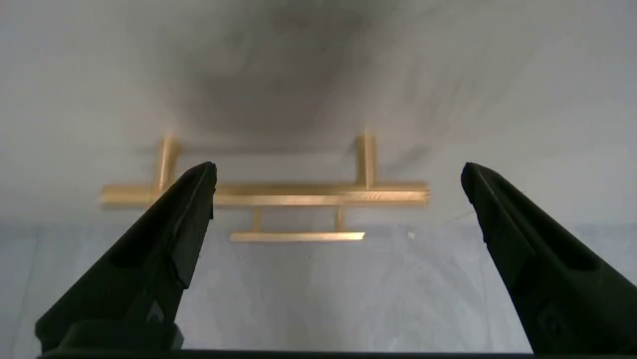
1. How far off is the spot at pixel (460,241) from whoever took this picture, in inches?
Approximately 23 inches
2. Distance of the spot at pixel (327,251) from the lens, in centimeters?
Approximately 57 centimeters
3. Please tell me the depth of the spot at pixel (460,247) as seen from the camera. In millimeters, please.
Approximately 573 millimeters
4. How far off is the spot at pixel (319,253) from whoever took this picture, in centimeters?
Approximately 57 centimeters
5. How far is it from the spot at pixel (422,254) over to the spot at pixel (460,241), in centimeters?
Approximately 7 centimeters
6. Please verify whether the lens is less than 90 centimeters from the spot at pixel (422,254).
Yes
